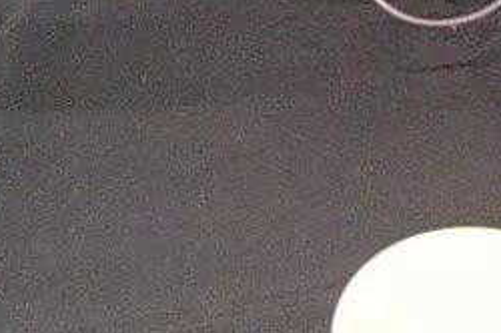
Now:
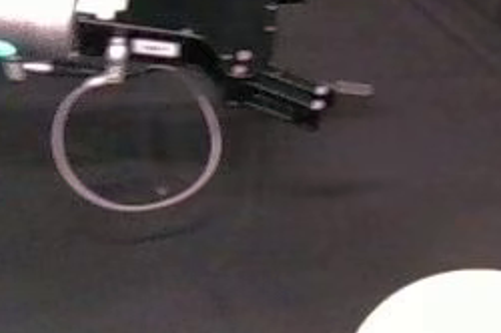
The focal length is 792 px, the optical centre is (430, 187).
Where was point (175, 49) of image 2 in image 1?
out of view
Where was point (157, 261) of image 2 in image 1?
[449, 89]
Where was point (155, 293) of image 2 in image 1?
[448, 118]
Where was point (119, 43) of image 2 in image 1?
out of view
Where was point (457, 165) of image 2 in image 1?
out of view
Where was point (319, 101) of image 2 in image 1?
out of view
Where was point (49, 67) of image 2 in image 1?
out of view
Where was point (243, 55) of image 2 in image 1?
out of view
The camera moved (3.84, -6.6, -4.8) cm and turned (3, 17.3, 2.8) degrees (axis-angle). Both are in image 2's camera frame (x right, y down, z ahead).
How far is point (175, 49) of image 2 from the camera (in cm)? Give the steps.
Same point in image 1: out of view, so can't triangulate
Depth ≈ 40.0 cm
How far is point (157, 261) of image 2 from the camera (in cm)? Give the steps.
Same point in image 1: (449, 89)
Lens distortion: small
Corrected for the turn = (449, 89) rotated by (-3, -17.3, -2.8) degrees = (201, 133)
Disparity in y = 133 − 261 = -128 px
Pixels from centre = 133 − 187 = -54 px
Depth = (focal length × move down − pixels from centre × move ahead) / disparity = (792 × (-6.6) − (-54) × (-4.8)) / (-128) = (-5227.2 − 259.2) / (-128) = -5486.4 / (-128) = 42.9 cm
